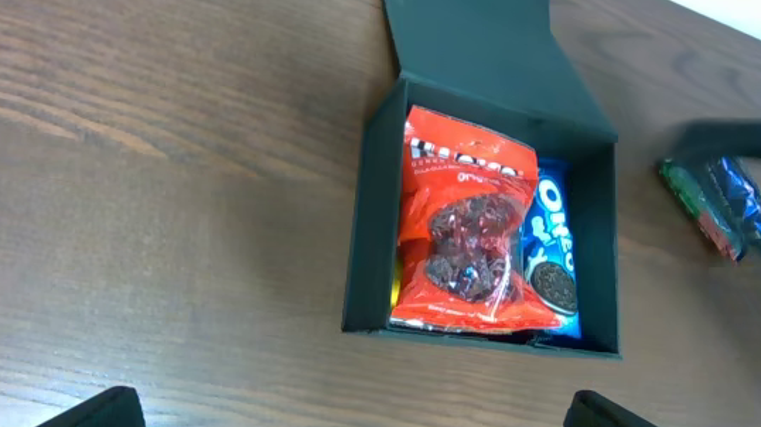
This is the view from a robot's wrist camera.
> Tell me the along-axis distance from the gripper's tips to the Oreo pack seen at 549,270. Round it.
about 26 cm
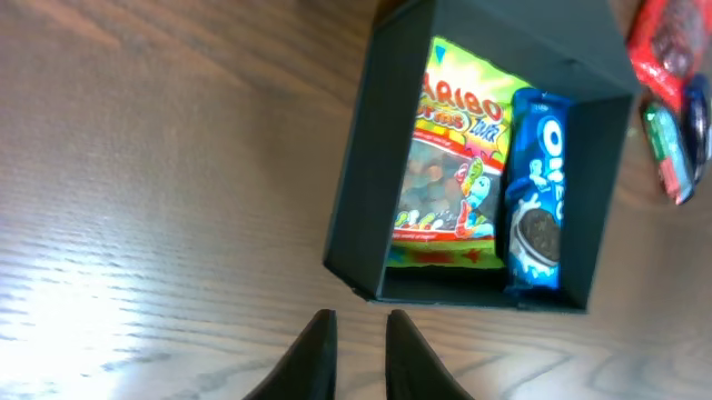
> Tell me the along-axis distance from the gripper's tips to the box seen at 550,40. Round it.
about 19 cm
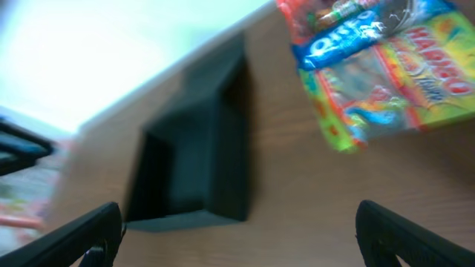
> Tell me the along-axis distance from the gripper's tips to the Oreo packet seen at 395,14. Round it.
about 24 cm
